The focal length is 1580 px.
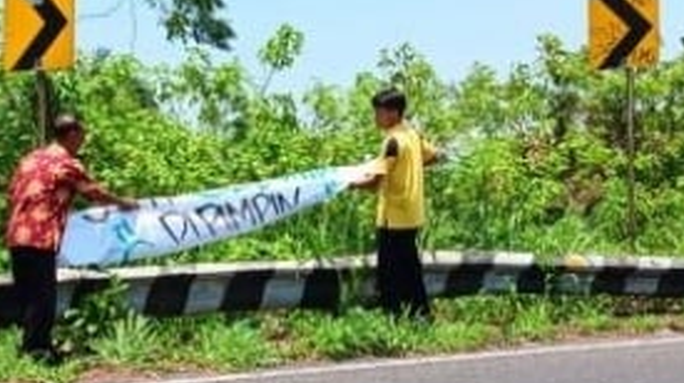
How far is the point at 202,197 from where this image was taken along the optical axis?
10.7 meters

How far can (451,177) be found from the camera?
13.1 m

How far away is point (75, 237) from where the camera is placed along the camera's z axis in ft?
32.1

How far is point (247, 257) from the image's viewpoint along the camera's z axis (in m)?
11.4

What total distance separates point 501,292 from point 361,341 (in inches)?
70.4

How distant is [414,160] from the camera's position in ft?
34.6

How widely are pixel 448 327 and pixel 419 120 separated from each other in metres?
3.30

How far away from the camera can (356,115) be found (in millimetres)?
13125

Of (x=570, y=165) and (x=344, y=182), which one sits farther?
(x=570, y=165)

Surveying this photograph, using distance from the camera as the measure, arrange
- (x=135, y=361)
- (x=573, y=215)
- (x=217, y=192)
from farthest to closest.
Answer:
(x=573, y=215)
(x=217, y=192)
(x=135, y=361)

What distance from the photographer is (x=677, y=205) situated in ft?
51.0

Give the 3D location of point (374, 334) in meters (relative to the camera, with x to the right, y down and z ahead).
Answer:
(0.20, 0.90, 9.87)

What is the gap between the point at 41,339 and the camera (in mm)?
8972

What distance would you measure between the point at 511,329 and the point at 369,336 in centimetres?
133

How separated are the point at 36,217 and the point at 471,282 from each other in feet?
11.2

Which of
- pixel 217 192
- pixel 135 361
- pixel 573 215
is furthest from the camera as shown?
pixel 573 215

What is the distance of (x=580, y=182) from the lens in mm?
15876

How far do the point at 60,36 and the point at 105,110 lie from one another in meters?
2.00

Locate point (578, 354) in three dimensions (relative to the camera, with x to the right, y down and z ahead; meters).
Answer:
(1.46, 1.01, 9.78)

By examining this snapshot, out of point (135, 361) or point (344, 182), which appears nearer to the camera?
point (135, 361)

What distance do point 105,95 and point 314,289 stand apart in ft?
9.07

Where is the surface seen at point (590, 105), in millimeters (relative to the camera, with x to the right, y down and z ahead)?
(2640, -906, 16946)

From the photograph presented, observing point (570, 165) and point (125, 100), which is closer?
point (125, 100)
